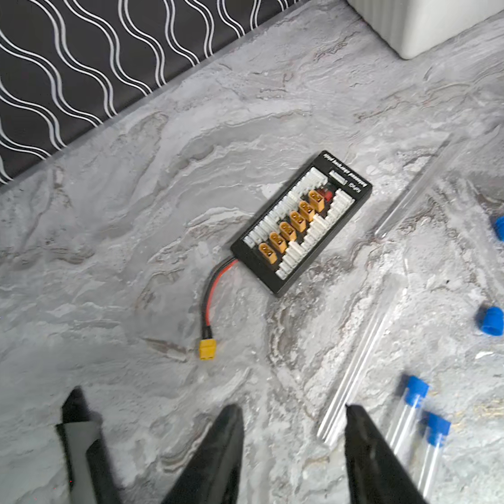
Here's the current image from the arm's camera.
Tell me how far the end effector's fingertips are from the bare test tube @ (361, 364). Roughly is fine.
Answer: 7 in.
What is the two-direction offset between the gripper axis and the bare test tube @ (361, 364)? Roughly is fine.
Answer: Right by 2 in and down by 4 in.
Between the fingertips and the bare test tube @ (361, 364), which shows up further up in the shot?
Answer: The bare test tube @ (361, 364).
